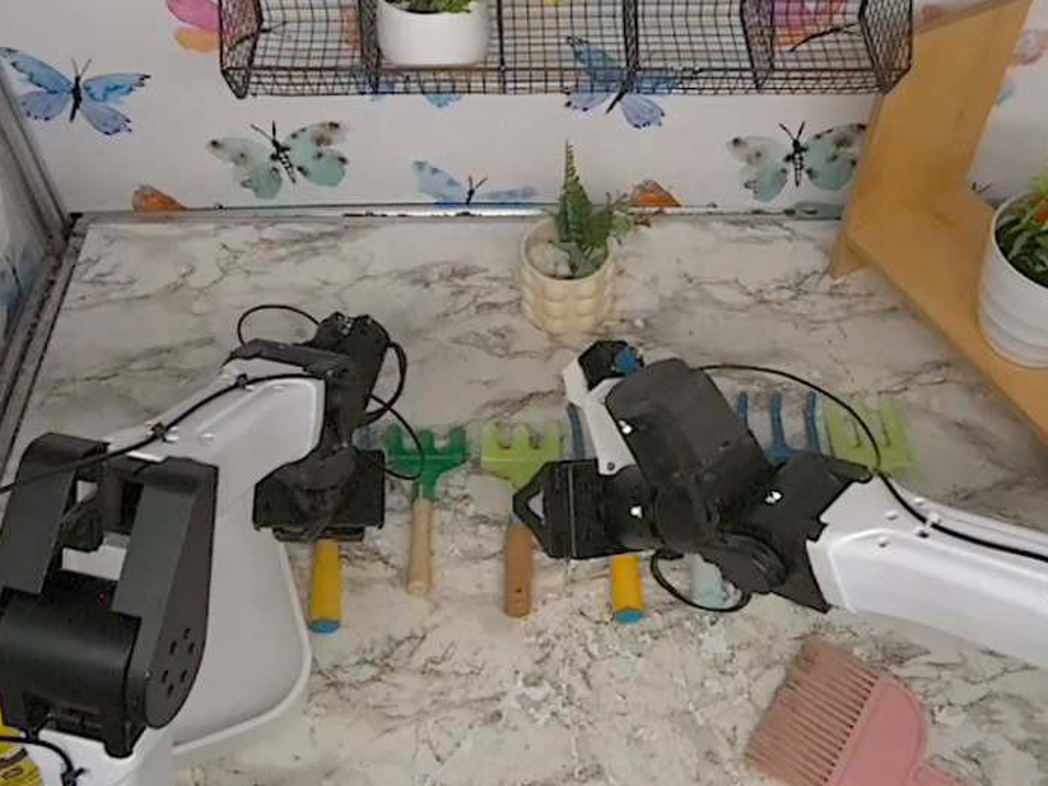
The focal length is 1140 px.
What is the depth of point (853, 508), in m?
0.627
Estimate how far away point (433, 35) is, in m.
0.938
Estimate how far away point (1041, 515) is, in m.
1.008
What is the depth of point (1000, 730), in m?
0.888
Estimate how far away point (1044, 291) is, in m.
0.923
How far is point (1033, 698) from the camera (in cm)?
90.4
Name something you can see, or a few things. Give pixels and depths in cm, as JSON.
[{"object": "small woven pot plant", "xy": [567, 262], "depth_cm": 112.2}]
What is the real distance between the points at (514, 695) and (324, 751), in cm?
15.2
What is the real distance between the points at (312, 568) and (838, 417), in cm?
49.8
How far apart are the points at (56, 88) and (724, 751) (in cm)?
88.3
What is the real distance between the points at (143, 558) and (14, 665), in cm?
7.9
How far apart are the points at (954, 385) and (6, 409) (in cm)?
93.2
